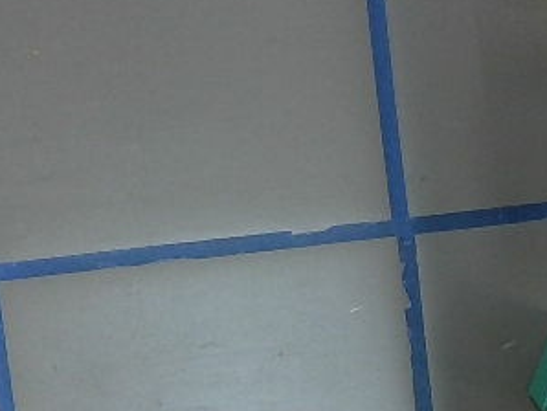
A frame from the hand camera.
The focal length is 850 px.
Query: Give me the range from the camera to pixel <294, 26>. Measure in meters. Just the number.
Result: 0.482
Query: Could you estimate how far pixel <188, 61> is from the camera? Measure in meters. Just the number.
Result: 0.489
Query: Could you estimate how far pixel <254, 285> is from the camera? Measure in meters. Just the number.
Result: 0.484
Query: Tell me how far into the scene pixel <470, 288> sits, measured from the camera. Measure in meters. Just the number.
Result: 0.468
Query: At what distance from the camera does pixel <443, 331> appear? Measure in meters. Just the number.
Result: 0.470
